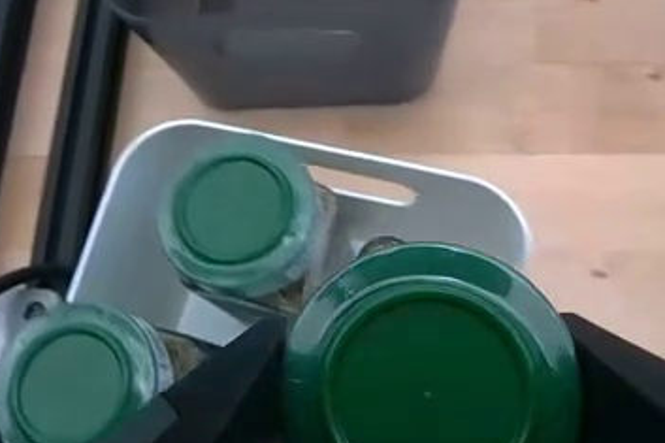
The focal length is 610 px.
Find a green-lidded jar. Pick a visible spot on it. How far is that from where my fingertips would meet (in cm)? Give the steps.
Where the fingertips would meet: at (410, 346), depth ≈ 11.0 cm
Green-lidded jar: at (430, 381), depth ≈ 8.6 cm
Ahead = object depth - fingertip depth = 8.6 - 11.0 = -2.4 cm
Right of the fingertips ≈ 0.1 cm
Down from the fingertips ≈ 0.1 cm
Distance = √(ahead² + right² + down²) = √((-2.4)² + 0.1² + 0.1²) = 2.4 cm
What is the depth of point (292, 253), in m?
0.16
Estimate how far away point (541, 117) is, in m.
0.29
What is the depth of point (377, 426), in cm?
8.6
